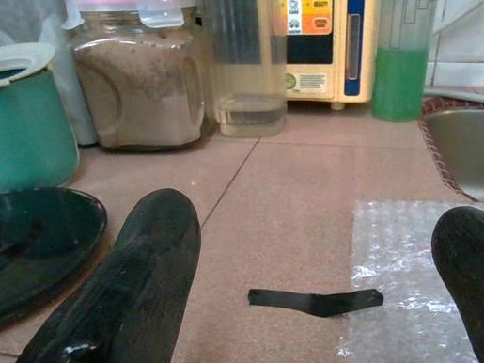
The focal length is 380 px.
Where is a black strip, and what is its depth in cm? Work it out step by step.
Position in the image: (314, 302)
Edges: (249, 303), (382, 303)
Size in the image = 382 - 249 = 133 px
True size ≈ 7.5 cm
Depth = focal length · true size / size in the image = 380 · 7.5 / 133 = 21.4 cm
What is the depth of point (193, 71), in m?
0.39
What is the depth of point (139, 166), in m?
0.39
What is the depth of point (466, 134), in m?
0.57
